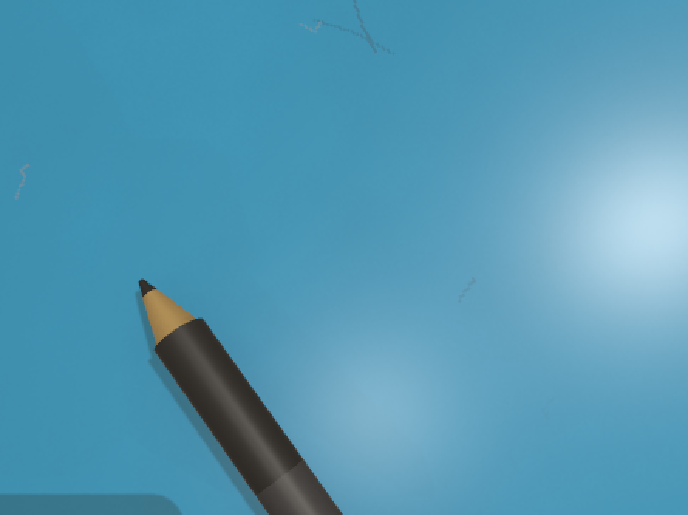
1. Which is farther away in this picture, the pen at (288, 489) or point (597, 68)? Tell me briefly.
Point (597, 68).
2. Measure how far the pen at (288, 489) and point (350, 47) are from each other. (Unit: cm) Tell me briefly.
9.0cm or so.
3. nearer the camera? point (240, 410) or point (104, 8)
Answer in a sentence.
Point (240, 410) is closer.
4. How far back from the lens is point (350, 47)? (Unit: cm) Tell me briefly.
Approximately 14.4cm.
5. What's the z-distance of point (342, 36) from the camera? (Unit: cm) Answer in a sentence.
The camera is 14.5cm from point (342, 36).
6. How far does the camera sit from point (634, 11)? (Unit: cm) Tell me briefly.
Looks like 14.3cm.
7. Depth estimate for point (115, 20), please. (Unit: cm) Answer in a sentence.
The camera is 14.8cm from point (115, 20).
